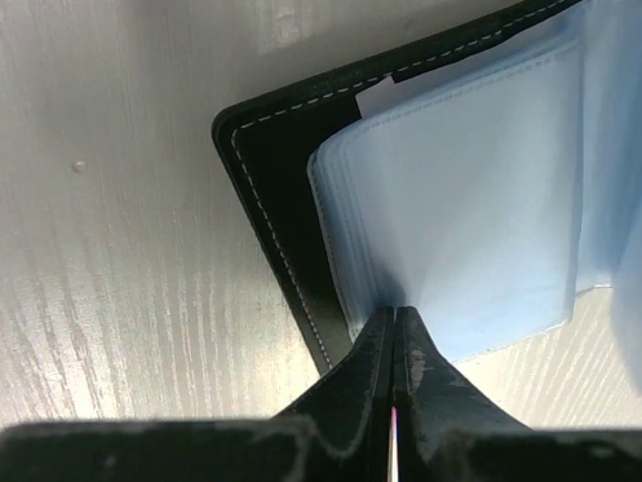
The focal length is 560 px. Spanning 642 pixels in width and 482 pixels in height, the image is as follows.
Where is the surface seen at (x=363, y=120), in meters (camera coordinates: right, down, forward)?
(0.009, -0.024, 0.110)

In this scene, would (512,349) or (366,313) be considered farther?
(512,349)

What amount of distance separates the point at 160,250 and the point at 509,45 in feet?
0.273

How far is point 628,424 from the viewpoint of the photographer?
0.256 meters

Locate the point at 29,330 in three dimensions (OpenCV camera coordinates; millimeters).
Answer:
(-59, 18, 123)

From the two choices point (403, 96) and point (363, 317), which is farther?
point (363, 317)

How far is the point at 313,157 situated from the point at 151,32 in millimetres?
36

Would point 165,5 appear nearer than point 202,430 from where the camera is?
No

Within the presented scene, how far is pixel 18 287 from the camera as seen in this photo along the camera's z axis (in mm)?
116

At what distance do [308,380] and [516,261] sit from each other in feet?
0.219

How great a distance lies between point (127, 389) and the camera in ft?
0.461

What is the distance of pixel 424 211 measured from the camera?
126mm

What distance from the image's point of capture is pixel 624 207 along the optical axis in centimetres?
14.3

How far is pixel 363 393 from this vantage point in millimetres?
86

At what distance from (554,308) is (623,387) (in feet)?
0.347

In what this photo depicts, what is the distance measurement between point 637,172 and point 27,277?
0.142 m

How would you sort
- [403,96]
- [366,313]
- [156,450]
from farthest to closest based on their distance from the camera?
1. [366,313]
2. [403,96]
3. [156,450]

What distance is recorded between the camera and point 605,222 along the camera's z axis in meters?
0.145

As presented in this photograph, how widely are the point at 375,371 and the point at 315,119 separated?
0.049 meters

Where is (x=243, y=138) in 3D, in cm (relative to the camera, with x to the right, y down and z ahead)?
(-1.4, -1.9, 10.9)

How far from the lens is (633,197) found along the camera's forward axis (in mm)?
141

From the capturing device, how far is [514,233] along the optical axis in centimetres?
13.6

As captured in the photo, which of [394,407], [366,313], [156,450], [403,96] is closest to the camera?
[156,450]
